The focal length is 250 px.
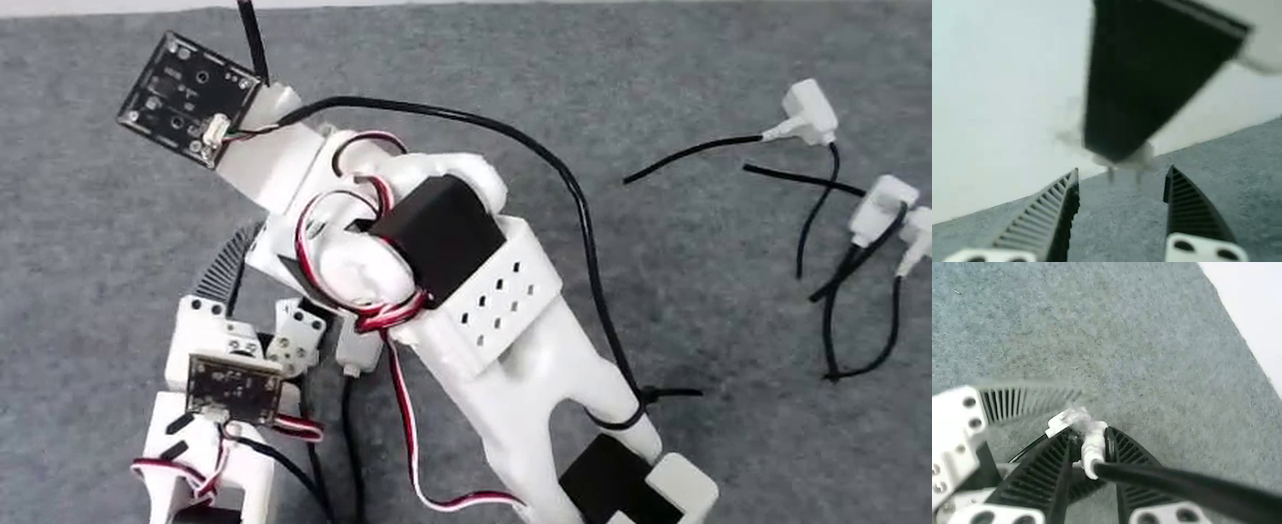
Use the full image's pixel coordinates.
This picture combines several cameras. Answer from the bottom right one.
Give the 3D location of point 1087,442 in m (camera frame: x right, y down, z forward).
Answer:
(-0.012, 0.024, 0.121)

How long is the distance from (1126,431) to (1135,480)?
0.260 metres

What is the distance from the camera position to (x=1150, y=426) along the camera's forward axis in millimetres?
340

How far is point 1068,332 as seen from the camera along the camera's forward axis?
343 mm

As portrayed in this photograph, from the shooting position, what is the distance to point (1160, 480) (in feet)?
0.210

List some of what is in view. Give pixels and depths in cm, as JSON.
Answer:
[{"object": "white plug", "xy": [1090, 453], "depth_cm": 11.3}]

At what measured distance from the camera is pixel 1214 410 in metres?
0.362

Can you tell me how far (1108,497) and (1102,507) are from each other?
1.3cm

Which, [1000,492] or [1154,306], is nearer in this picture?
[1000,492]

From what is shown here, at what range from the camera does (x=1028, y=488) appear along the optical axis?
0.089 metres

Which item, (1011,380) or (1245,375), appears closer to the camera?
(1011,380)

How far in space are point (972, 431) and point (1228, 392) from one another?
349 mm

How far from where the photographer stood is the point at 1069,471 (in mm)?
107

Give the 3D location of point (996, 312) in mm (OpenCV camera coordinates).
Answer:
(-152, -107, 328)

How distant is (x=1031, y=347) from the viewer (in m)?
0.330

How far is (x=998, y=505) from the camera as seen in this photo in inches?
3.07

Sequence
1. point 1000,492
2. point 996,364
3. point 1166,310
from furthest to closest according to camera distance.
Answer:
point 1166,310
point 996,364
point 1000,492

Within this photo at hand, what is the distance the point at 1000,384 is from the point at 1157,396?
24.6 centimetres
